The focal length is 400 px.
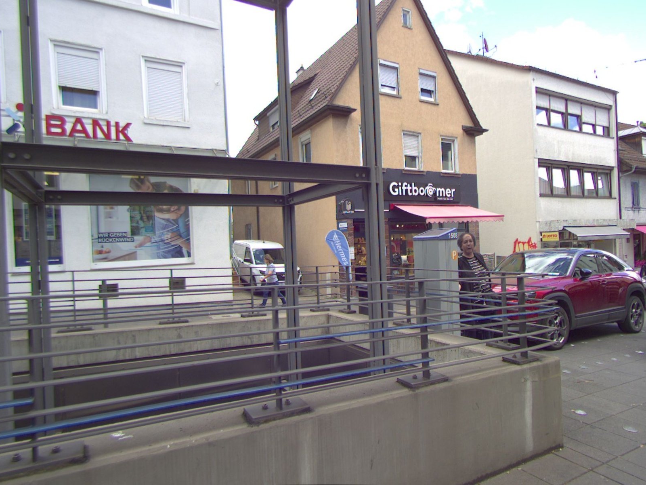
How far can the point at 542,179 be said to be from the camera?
68.1 feet

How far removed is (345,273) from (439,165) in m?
14.8

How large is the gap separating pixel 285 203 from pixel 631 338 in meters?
6.21

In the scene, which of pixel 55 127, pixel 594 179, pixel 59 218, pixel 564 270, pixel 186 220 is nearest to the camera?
pixel 564 270

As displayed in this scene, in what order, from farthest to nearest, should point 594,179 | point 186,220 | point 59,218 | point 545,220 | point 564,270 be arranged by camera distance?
point 594,179 > point 545,220 > point 186,220 > point 59,218 > point 564,270

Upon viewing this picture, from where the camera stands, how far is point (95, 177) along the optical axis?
10347mm

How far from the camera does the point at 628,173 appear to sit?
24.3m

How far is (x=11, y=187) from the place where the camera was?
2878mm

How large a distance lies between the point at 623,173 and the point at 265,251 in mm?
24162

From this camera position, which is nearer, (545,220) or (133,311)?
(133,311)

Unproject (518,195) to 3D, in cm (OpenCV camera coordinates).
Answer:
(1005, -234, 2025)

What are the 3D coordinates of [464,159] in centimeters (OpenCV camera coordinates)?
(608, -342, 1704)

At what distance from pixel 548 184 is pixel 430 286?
64.9 feet

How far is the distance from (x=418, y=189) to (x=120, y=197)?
518 inches

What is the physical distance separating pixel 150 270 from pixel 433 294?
8930 millimetres

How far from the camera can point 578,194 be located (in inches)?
847

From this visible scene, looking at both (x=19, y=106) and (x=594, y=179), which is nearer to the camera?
(x=19, y=106)

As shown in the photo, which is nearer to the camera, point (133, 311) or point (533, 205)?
point (133, 311)

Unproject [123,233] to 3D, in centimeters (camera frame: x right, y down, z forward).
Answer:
(-531, -22, 1068)

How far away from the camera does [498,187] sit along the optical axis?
21.3 metres

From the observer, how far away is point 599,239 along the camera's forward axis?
23752mm

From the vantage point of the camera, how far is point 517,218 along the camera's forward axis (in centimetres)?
2034

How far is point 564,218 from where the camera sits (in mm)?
19272
